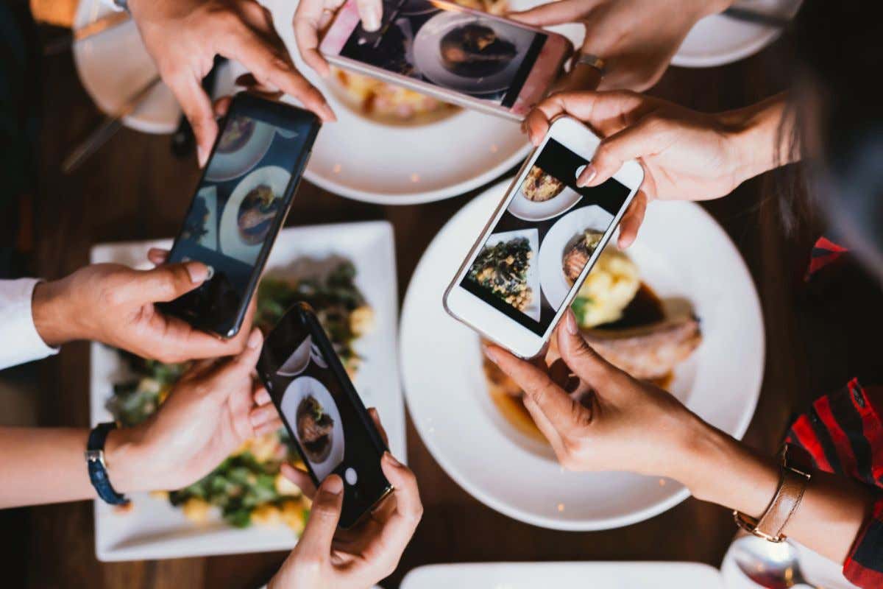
Give your best guess for how wide the large white bowl @ (535, 469) is. (in cm) Tell me briefly. I'd say 25 cm.
Looking at the picture, what's the actual width of the white smartphone @ (539, 242) in cm? Tell me briefly. Something like 7 cm.
Planning a pinch grasp on the square white plate @ (370, 382): how wide is it in cm? Tell me briefly. Somewhere near 26 cm.
